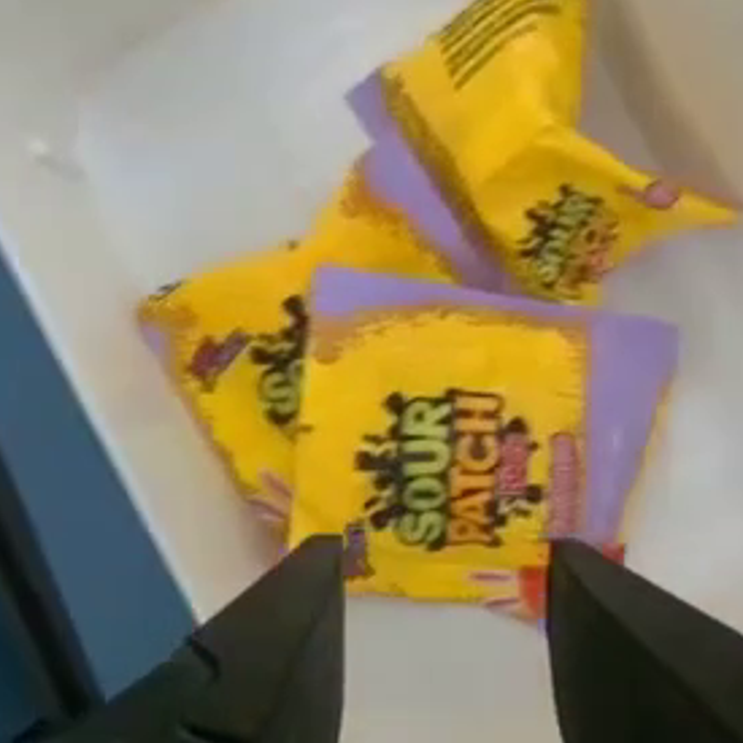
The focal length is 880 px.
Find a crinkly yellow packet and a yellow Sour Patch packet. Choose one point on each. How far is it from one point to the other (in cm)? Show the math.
Crinkly yellow packet: pixel (468, 106), depth ~ 17.3 cm
Yellow Sour Patch packet: pixel (222, 322), depth ~ 20.1 cm
Offset across the image ~ 6.6 cm
Depth offset = 20.1 - 17.3 = 2.8 cm
Distance = sqrt(offset across the image**2 + depth offset**2) = sqrt(6.6**2 + 2.8**2) = 7.2 cm
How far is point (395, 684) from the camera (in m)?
0.193
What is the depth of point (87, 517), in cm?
22.3
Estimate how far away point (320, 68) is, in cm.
20.9
